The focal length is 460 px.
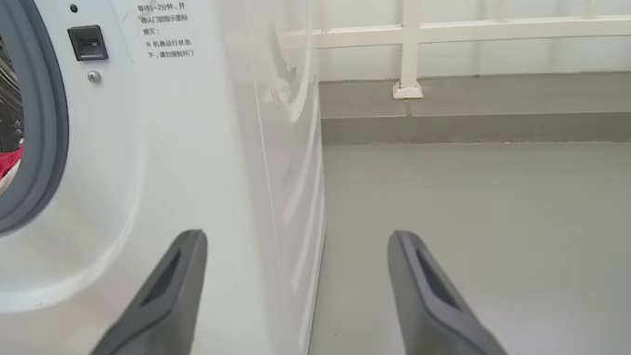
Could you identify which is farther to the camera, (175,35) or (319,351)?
(319,351)

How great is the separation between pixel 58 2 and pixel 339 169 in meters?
0.841

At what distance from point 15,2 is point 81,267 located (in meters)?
0.225

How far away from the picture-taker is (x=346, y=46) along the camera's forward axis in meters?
1.197

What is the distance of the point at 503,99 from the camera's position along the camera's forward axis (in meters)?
1.182

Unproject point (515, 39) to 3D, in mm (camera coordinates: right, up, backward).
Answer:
(525, 363, -1277)

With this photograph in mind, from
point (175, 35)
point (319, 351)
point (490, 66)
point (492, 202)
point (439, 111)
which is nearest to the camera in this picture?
point (175, 35)

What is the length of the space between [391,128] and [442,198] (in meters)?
0.260

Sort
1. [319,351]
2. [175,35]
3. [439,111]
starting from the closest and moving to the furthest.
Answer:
[175,35] → [319,351] → [439,111]

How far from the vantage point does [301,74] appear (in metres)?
0.498

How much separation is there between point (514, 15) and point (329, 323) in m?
0.936

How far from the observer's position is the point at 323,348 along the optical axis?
2.085ft

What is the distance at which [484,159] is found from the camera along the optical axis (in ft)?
3.565

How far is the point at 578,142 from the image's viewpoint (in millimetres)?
1119

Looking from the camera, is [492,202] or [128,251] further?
[492,202]

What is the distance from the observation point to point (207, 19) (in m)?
0.265

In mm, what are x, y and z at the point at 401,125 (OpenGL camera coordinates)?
(204, 124, -1142)

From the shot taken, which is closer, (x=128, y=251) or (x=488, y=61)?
(x=128, y=251)

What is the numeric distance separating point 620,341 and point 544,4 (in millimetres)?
856

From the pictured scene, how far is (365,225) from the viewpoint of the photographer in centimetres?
88.7

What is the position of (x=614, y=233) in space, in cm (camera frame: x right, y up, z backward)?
(51.9, -9.8, -82.7)

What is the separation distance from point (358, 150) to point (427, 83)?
1.025 ft

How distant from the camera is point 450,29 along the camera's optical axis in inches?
45.77
